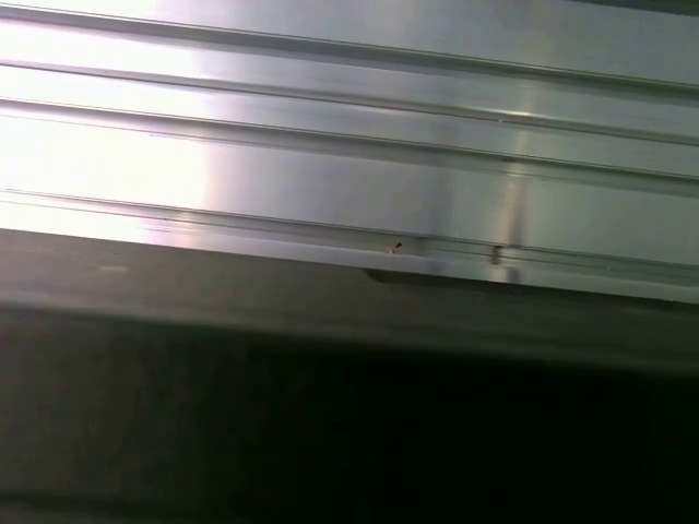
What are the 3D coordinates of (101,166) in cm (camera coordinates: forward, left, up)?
(19.9, 11.5, 4.7)

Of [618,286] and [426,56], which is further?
[618,286]

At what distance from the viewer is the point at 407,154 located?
0.655ft

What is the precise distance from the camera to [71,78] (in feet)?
0.613

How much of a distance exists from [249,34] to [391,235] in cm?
10.7

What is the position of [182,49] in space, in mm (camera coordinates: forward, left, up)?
(185, 71, 94)

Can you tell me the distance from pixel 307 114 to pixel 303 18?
3.9cm

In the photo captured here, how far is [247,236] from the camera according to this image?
0.203 meters

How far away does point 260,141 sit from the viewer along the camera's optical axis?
0.649 ft

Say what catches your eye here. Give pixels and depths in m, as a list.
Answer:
- bright ribbed metal wall [350, 120]: 0.194 m

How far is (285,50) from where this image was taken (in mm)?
184

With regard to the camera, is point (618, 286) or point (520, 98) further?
point (618, 286)

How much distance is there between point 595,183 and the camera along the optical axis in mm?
202

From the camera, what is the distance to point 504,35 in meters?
0.184

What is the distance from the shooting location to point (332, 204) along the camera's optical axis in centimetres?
20.4

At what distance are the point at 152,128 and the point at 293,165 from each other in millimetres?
66

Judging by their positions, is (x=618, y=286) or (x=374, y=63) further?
(x=618, y=286)

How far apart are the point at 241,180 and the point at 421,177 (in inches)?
3.28
